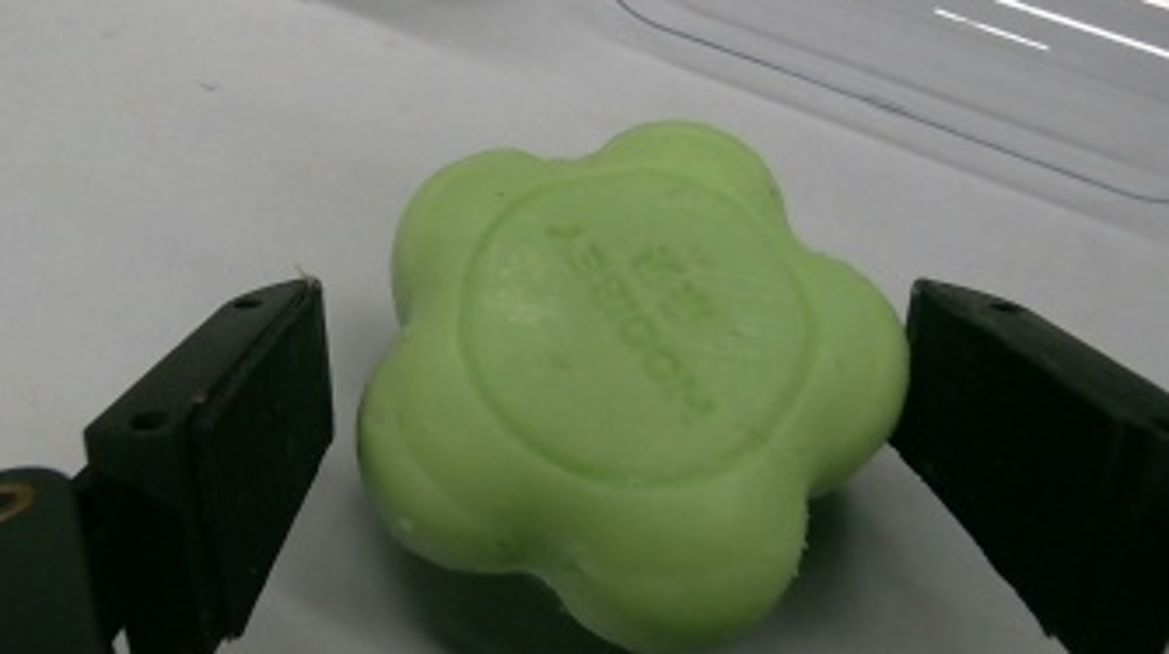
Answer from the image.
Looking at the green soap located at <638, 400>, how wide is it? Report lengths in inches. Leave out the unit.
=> 2.3
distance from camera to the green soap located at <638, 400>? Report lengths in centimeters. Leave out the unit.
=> 7.9
